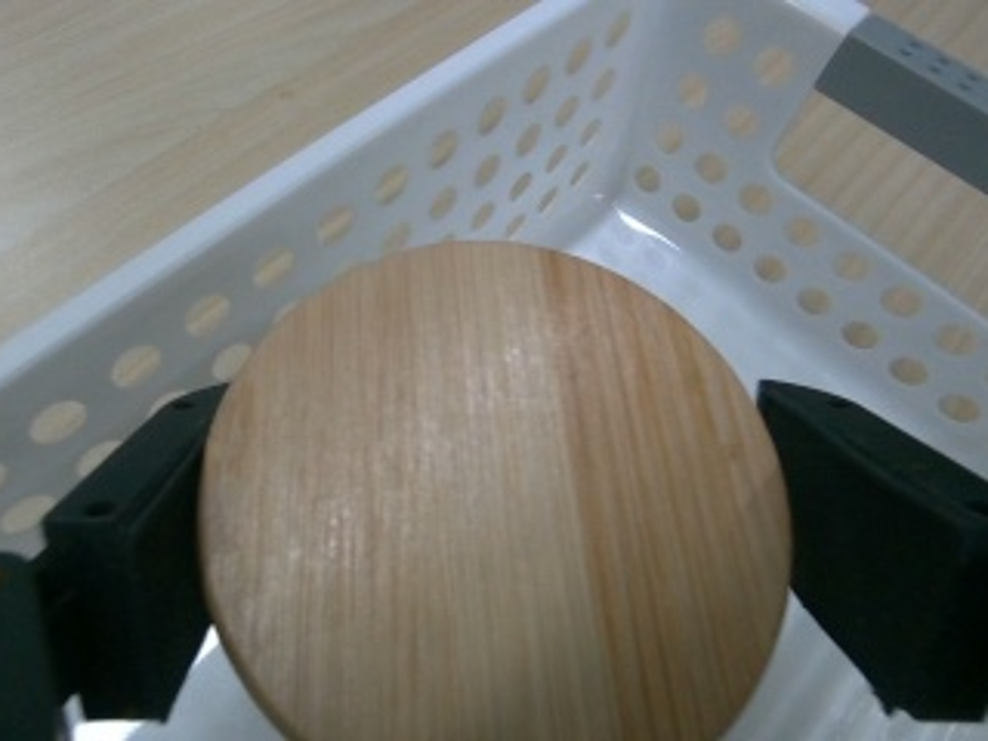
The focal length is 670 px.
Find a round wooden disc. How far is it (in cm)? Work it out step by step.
Position in the image: (495, 520)
Opposite edges: (204, 494), (782, 488)
Span in the image = sqrt((782 - 204)^2 + (494 - 488)^2) = 578 px
True span: about 5.8 cm
Distance = focal length * true span / span in the image = 670 * 5.8 / 578 = 6.7 cm
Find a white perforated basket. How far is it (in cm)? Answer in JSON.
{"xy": [578, 143], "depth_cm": 17.6}
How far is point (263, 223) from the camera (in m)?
0.11
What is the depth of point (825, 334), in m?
0.18
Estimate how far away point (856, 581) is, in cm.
7.3
